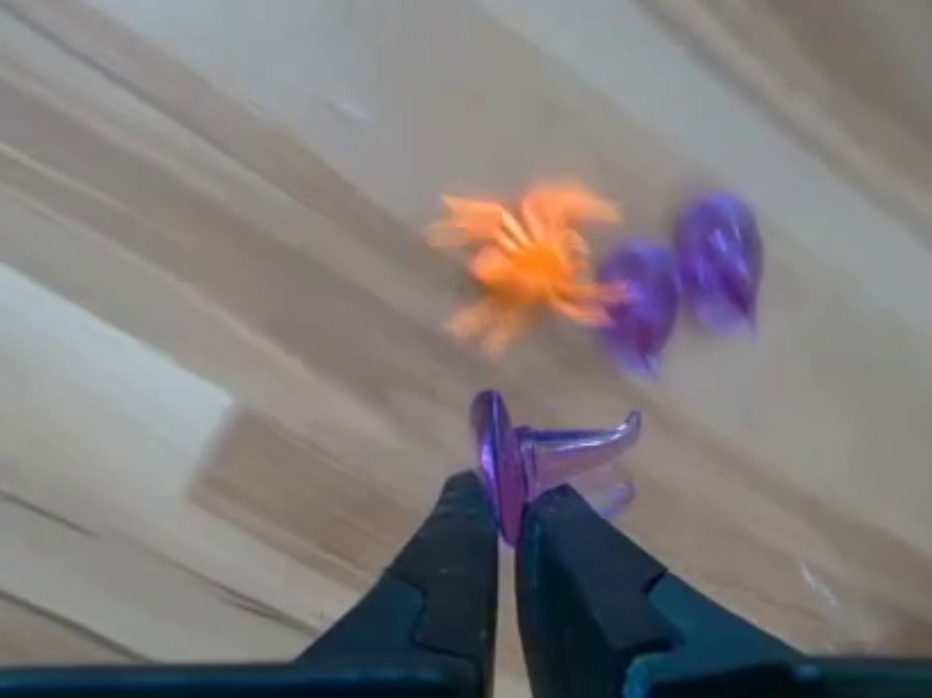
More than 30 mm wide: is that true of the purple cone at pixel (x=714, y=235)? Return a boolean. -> false
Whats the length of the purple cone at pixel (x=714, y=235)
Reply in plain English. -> Somewhere around 25 mm.
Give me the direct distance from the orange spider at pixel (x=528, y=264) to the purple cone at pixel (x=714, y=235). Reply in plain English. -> About 32 mm apart.
